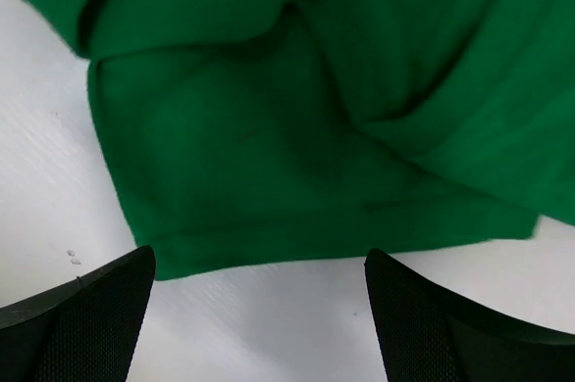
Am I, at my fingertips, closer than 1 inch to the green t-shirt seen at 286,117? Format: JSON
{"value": false}
